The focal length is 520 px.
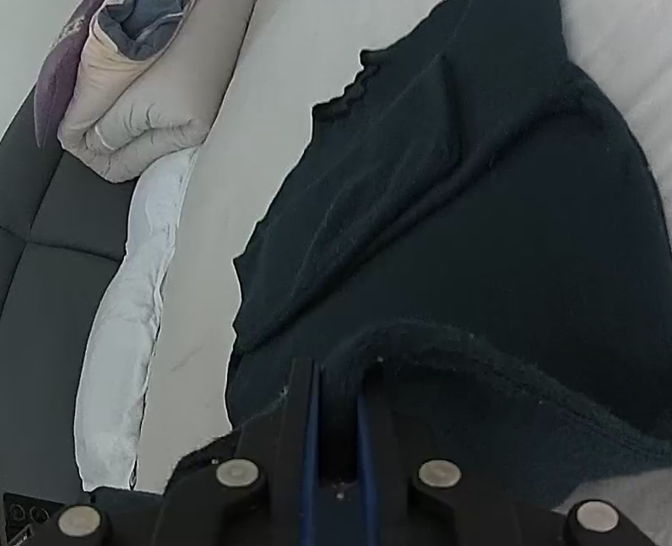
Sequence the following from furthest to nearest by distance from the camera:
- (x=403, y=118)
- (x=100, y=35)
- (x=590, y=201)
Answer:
(x=100, y=35)
(x=403, y=118)
(x=590, y=201)

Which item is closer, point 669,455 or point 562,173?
point 669,455

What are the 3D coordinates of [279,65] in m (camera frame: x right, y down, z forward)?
(-0.099, -0.359, 0.844)

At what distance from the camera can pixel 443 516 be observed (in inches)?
2.82

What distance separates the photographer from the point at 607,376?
6.92 inches

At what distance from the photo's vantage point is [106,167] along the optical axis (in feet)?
5.125

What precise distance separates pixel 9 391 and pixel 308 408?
1.509 meters

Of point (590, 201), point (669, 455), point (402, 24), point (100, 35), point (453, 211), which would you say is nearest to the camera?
point (669, 455)

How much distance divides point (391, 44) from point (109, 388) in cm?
96.8

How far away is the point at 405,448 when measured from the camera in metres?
0.088

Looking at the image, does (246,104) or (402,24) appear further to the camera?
(246,104)

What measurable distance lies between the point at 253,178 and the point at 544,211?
582 mm

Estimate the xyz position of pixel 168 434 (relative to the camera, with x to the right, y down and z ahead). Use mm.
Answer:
(-271, 267, 788)

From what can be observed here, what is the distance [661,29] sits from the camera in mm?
186

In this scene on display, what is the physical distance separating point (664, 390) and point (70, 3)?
9.144ft

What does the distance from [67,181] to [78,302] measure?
445 mm

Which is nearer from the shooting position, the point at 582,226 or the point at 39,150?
the point at 582,226

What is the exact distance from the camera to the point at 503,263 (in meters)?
0.251

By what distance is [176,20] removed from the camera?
1196 mm

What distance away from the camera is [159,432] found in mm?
851

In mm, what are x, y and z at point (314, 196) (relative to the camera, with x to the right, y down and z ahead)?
(-20, -70, 473)

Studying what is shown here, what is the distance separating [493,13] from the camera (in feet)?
0.969

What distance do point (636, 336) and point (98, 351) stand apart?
3.959 feet
